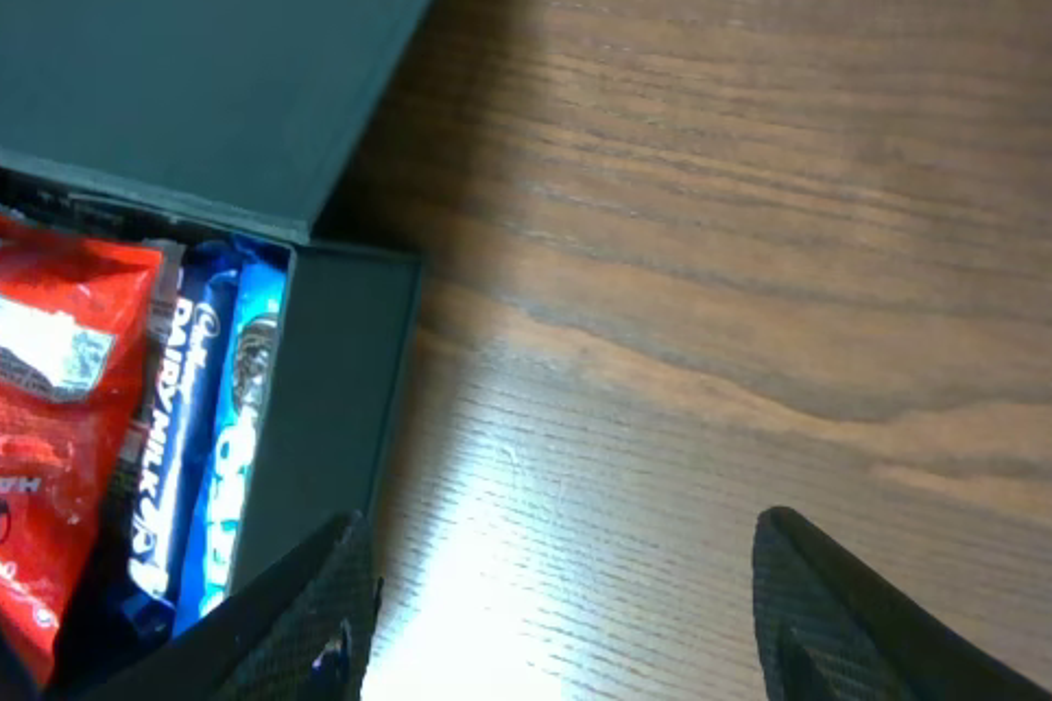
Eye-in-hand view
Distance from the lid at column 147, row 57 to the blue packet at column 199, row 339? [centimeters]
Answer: 9.2cm.
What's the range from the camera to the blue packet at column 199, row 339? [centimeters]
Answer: 24.3cm.
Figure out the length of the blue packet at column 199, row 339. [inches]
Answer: 5.7in.
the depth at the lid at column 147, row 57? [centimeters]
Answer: 21.7cm.
